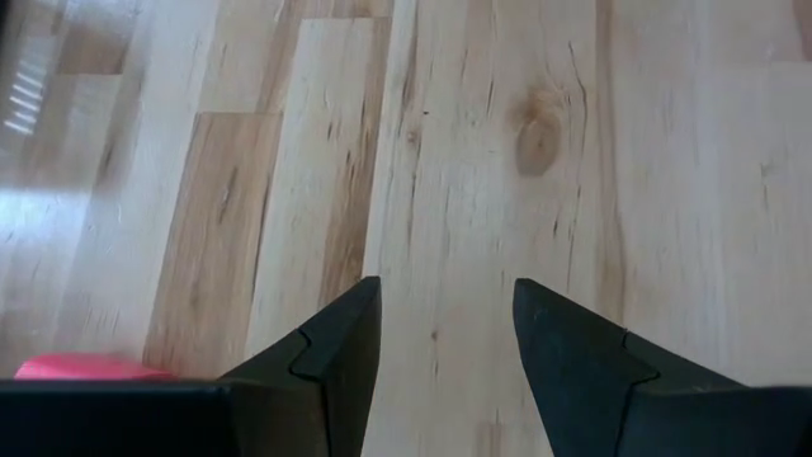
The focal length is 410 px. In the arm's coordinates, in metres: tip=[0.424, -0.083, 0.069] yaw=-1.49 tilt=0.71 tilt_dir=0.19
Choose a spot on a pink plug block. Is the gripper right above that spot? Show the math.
Pink plug block: at (71, 366)
Spot straight below the gripper: (447, 326)
Error right in the image ≈ -0.133 m
Error up in the image ≈ -0.015 m
Image right, in the arm's axes = (cos(yaw), sin(yaw)) = (cos(-1.49), sin(-1.49)) = (0.081, -0.997)
Image up, in the arm's axes = (-sin(yaw), cos(yaw)) = (0.997, 0.081)
Move = error right × image right + error up × image up = -0.133 × (0.081, -0.997) + (-0.015) × (0.997, 0.081) = (-0.026, 0.131) m
Goal = tip + move = (0.424, -0.083) + (-0.026, 0.131) = (0.398, 0.048) m
Length of the move = √((-0.026)² + 0.131²) = 0.134 m
Lined up (within 0.02 m)? 0.134 ≥ 0.02, so no
